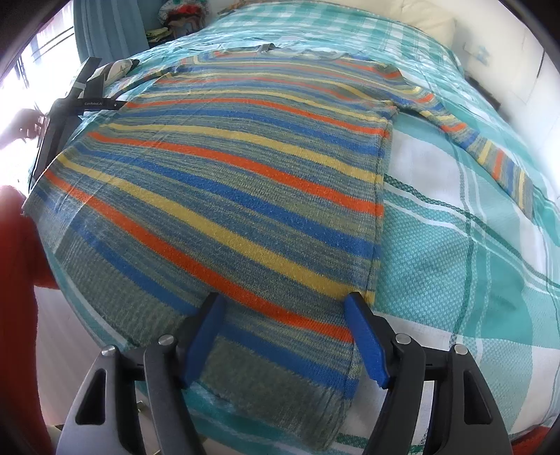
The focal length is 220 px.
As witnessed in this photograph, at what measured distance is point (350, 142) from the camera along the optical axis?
14.8cm

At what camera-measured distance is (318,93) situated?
0.191m

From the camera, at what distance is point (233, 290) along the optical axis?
0.326 ft

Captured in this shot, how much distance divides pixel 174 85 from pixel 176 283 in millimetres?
308

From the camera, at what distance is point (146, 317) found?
0.090 m

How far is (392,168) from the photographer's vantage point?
0.142 meters

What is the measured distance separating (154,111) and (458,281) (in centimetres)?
33.3

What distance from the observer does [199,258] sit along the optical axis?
10.6 centimetres

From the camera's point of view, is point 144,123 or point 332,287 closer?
point 332,287

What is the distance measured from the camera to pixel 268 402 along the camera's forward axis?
76 mm

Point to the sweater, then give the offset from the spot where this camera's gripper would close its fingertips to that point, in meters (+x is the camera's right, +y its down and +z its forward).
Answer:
[228, 182], offset (-0.035, -0.073, -0.001)

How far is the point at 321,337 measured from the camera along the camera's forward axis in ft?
0.295

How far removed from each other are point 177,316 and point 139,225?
2.51 inches

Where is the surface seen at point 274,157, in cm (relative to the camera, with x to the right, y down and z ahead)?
(-0.6, -5.6, 13.9)

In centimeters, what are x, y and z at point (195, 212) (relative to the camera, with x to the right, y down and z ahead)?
(-5.1, -1.6, 11.8)

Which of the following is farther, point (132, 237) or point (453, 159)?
point (453, 159)

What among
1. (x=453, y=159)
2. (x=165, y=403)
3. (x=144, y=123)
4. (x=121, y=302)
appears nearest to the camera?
(x=165, y=403)

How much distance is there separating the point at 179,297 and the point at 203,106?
0.188 m
